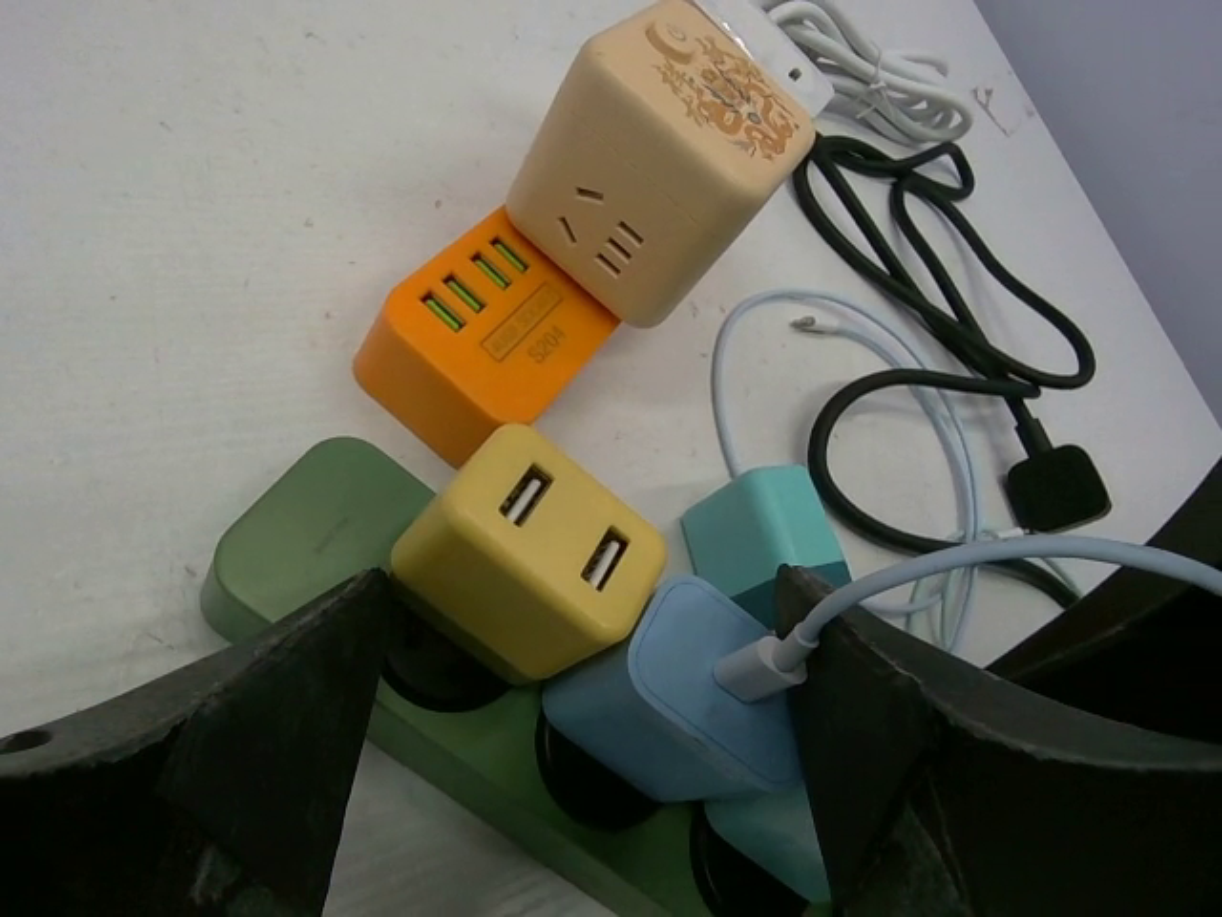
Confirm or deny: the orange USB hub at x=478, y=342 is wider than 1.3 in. Yes
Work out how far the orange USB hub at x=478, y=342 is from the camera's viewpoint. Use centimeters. 19.2 cm
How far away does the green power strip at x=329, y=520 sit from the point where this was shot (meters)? 0.158 m
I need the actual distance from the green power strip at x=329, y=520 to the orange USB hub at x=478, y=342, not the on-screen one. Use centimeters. 6.1 cm
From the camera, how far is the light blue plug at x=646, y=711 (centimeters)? 13.4 cm
